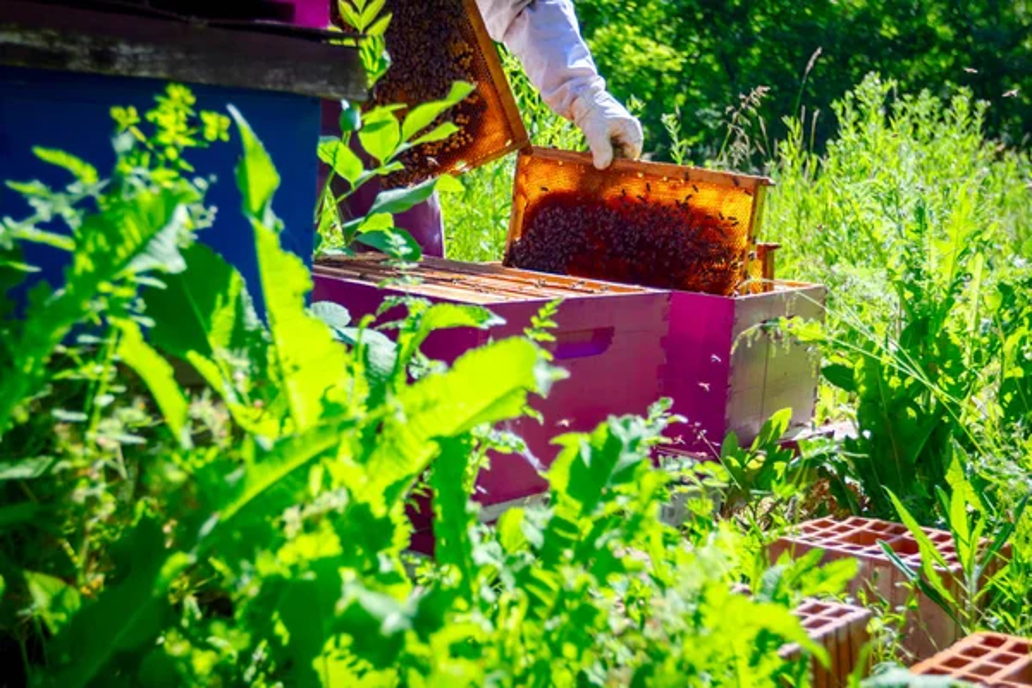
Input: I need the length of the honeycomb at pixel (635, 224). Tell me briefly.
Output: In real life, the honeycomb at pixel (635, 224) is about 0.41 metres long.
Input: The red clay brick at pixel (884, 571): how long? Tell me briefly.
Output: Tip to tip, the red clay brick at pixel (884, 571) measures about 0.24 metres.
